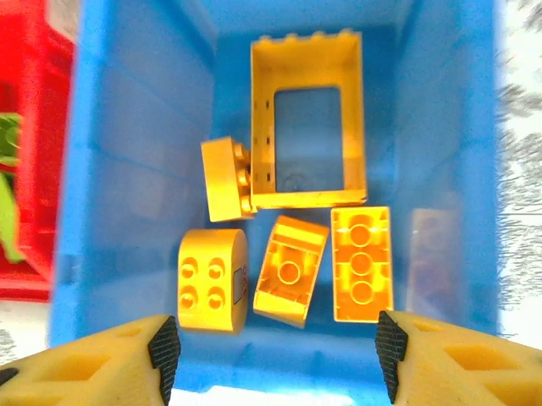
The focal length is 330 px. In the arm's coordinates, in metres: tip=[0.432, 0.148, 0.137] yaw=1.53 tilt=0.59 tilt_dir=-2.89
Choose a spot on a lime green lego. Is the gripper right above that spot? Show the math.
Lime green lego: at (10, 120)
Spot straight below the gripper: (309, 284)
Error right in the picture ≈ -0.194 m
Error up in the picture ≈ 0.109 m
Picture right, in the arm's axes = (cos(yaw), sin(yaw)) = (cos(1.53), sin(1.53)) = (0.041, 0.999)
Picture up, in the arm's axes = (-sin(yaw), cos(yaw)) = (-0.999, 0.041)
Move = error right × picture right + error up × picture up = -0.194 × (0.041, 0.999) + 0.109 × (-0.999, 0.041) = (-0.117, -0.189) m
Goal = tip + move = (0.432, 0.148) + (-0.117, -0.189) = (0.315, -0.041) m
Length of the move = √((-0.117)² + (-0.189)²) = 0.222 m
Lined up (within 0.02 m)? 0.222 ≥ 0.02, so no
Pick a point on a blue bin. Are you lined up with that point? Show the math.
Blue bin: at (163, 82)
Spot straight below the gripper: (309, 284)
Error right in the picture ≈ -0.066 m
Error up in the picture ≈ 0.106 m
Picture right, in the arm's axes = (cos(yaw), sin(yaw)) = (cos(1.53), sin(1.53)) = (0.041, 0.999)
Picture up, in the arm's axes = (-sin(yaw), cos(yaw)) = (-0.999, 0.041)
Move = error right × picture right + error up × picture up = -0.066 × (0.041, 0.999) + 0.106 × (-0.999, 0.041) = (-0.109, -0.062) m
Goal = tip + move = (0.432, 0.148) + (-0.109, -0.062) = (0.323, 0.086) m
Length of the move = √((-0.109)² + (-0.062)²) = 0.125 m
Lined up (within 0.02 m)? 0.125 ≥ 0.02, so no
